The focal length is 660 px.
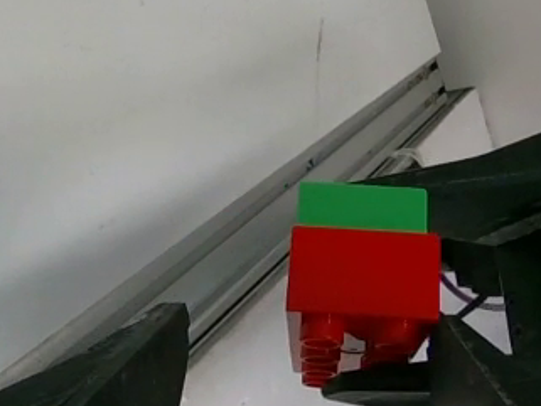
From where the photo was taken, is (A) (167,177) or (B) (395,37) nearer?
(A) (167,177)

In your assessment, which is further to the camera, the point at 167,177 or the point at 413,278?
the point at 167,177

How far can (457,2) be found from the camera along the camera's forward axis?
29.60 inches

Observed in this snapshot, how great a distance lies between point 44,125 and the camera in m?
0.356

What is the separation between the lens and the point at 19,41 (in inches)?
13.86

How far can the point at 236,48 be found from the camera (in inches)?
18.85

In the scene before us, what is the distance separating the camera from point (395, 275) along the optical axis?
5.45 inches

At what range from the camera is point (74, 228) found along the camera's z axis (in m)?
0.361

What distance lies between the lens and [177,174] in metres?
0.422

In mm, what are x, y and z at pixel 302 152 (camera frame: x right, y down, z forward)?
(26, -39, 526)

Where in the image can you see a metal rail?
(245, 243)

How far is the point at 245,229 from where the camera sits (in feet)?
1.540

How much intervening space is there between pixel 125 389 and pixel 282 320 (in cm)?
36.7

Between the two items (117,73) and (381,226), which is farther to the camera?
(117,73)

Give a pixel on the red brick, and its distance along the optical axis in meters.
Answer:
(364,285), 0.138 meters

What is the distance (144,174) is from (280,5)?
0.660 ft

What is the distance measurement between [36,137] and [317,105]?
0.842ft

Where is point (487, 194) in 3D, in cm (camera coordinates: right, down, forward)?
(5.6, -0.2, 16.8)

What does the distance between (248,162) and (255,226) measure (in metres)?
0.046
